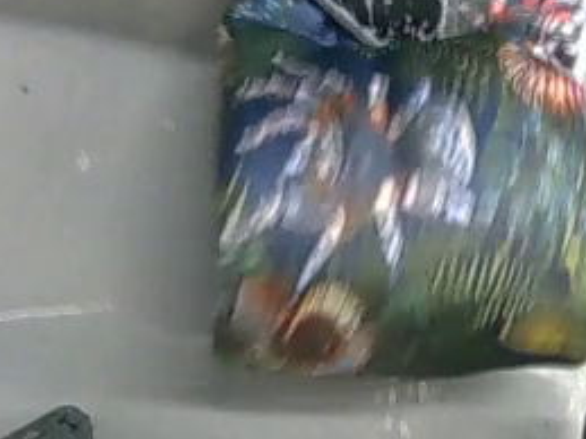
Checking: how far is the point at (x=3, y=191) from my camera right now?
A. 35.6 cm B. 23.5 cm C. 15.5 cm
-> C.
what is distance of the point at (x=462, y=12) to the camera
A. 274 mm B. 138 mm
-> B.
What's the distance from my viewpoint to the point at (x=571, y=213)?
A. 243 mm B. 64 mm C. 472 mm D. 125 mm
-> D.
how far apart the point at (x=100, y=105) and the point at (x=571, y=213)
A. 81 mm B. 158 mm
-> A.
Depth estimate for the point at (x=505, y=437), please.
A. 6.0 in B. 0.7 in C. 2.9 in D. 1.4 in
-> A.
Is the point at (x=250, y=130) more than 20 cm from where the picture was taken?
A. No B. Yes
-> A.
